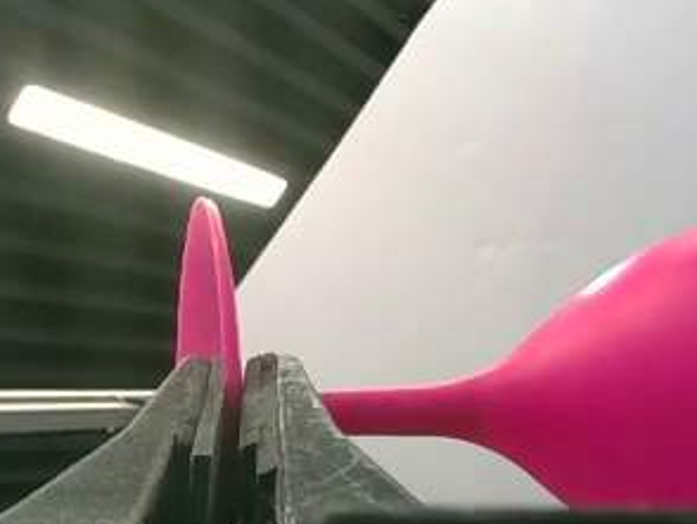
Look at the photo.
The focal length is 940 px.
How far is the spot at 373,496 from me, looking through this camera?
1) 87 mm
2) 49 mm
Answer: 1) 87 mm
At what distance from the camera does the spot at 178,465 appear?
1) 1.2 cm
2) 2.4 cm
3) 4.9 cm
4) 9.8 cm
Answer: 4) 9.8 cm
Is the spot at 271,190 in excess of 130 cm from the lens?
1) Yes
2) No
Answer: 1) Yes
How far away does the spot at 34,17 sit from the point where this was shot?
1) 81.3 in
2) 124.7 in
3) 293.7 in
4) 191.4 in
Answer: 1) 81.3 in
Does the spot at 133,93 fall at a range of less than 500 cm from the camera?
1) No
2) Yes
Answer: 2) Yes
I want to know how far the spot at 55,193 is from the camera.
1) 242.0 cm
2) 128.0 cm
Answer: 1) 242.0 cm
